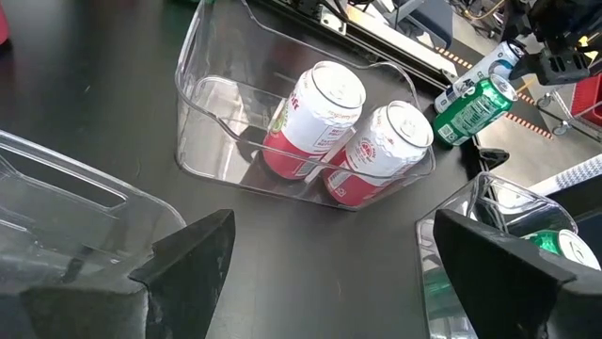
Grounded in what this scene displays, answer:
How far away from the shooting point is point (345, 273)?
323 mm

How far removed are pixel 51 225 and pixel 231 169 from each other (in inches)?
6.04

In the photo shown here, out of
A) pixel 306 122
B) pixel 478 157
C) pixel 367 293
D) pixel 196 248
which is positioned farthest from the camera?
pixel 478 157

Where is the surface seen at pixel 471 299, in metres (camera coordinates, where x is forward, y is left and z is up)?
(0.085, -0.046, -0.036)

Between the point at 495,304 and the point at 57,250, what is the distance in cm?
27.6

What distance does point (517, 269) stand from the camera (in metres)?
0.068

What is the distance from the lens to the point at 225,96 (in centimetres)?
37.6

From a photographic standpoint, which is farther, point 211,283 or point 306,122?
point 306,122

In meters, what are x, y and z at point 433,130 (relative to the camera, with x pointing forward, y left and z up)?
(0.541, -0.225, 0.071)

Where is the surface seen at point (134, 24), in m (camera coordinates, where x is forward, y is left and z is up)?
(0.366, 0.210, 0.177)

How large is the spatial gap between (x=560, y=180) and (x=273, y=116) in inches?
82.11

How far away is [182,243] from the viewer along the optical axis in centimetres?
7.6

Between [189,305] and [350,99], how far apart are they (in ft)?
0.733

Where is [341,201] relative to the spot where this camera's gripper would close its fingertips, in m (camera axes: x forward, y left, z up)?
(0.247, -0.031, -0.018)

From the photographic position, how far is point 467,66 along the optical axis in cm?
297.6

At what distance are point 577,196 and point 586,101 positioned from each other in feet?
8.304

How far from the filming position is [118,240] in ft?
0.736

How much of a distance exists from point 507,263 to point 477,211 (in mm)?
477

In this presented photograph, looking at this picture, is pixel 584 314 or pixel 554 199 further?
pixel 554 199

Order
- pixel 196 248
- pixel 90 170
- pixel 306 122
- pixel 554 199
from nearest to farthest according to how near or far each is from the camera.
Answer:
pixel 196 248 < pixel 90 170 < pixel 306 122 < pixel 554 199

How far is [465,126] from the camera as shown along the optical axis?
49.6cm

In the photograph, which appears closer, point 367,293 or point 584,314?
point 584,314

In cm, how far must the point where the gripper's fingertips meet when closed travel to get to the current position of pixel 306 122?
17.3

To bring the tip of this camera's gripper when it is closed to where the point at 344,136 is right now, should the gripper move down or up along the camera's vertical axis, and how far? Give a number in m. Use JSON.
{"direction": "up", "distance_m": 0.052}

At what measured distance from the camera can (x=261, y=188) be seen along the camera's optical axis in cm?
32.7

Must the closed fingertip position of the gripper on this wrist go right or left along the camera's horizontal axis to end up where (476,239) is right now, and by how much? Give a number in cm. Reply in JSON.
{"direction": "right", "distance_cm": 3.5}

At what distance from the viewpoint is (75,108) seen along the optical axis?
28.3cm
